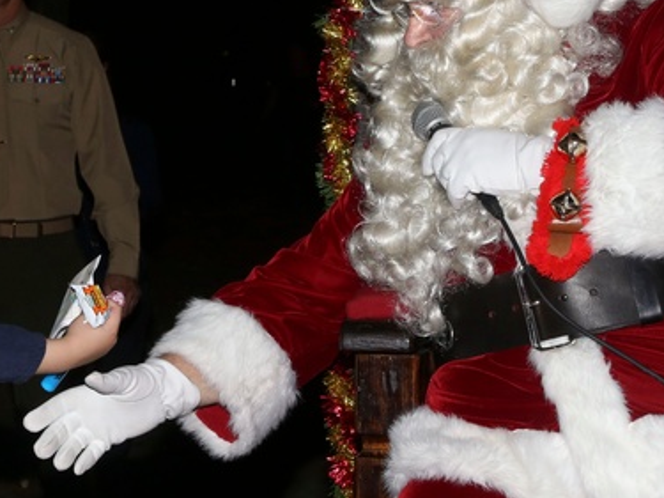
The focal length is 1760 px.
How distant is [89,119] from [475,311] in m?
2.92

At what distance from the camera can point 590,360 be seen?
3211mm

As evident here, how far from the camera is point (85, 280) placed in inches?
131

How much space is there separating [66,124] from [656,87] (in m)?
3.18

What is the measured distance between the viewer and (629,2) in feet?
11.6

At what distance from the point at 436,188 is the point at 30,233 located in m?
2.83

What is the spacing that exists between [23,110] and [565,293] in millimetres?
3142

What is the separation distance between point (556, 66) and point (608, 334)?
1.75 feet

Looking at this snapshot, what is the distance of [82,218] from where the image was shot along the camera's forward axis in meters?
6.55

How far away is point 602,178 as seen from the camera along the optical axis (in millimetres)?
3012

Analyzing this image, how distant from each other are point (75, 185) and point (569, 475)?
3.32 metres

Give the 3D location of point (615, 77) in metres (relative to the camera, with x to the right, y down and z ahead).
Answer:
(0.55, -0.34, 3.46)

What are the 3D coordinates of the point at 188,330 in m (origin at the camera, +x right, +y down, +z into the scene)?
(-0.30, 0.17, 3.61)

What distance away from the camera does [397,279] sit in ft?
11.6

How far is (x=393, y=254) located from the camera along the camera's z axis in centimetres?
353

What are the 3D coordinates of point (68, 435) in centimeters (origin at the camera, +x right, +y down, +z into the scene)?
(-50, 36, 334)

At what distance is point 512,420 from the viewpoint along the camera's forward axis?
132 inches

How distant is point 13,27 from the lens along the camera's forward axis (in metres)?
6.07
